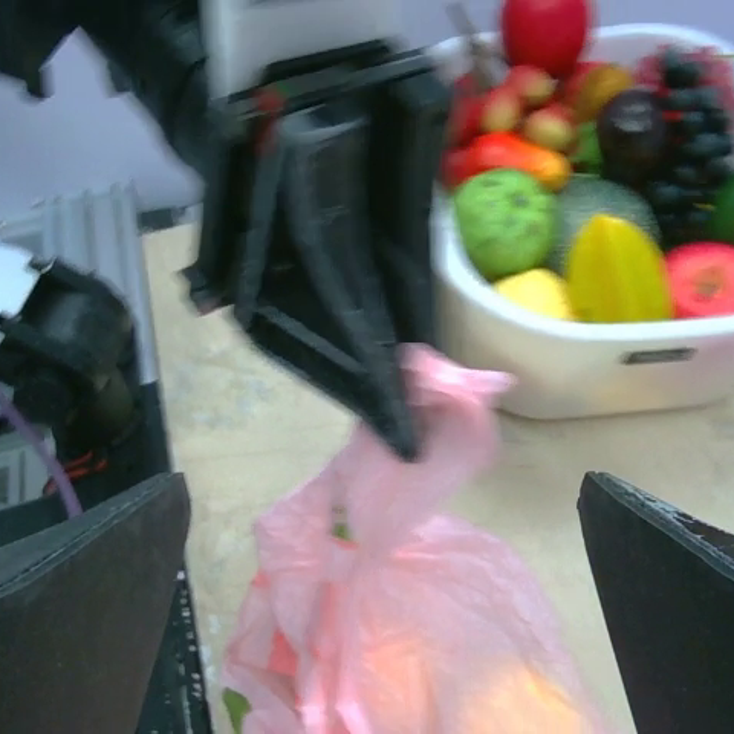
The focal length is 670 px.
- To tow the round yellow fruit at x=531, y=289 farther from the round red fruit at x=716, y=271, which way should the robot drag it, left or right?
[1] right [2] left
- [2]
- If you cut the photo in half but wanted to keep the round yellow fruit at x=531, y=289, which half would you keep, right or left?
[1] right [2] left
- [1]
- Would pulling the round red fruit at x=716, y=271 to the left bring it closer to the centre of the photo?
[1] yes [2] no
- [1]
